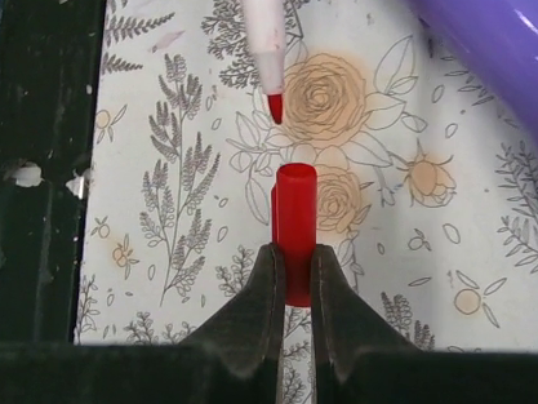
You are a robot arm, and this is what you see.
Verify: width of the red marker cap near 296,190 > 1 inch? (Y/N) N
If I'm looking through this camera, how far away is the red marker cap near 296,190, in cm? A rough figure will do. Approx. 13 centimeters
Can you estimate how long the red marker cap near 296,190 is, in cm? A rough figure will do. Approx. 4 centimeters
